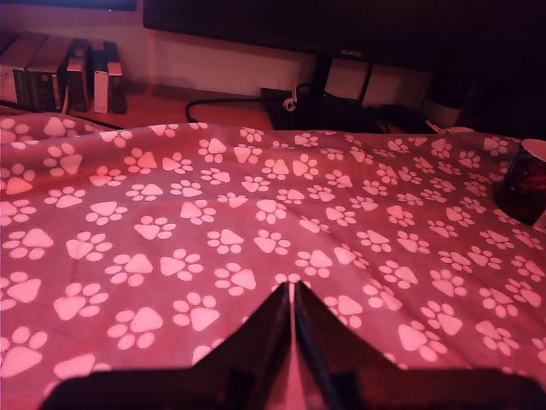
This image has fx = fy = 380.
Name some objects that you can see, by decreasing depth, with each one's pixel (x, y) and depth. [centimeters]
- black computer monitor: [493, 39]; 54.4 cm
- book: [7, 38]; 52.1 cm
- book: [118, 100]; 49.6 cm
- book: [100, 67]; 48.6 cm
- book: [78, 63]; 47.8 cm
- dark mug: [521, 195]; 45.2 cm
- book: [14, 88]; 44.5 cm
- book: [46, 72]; 44.0 cm
- paw print blanket: [150, 247]; 31.1 cm

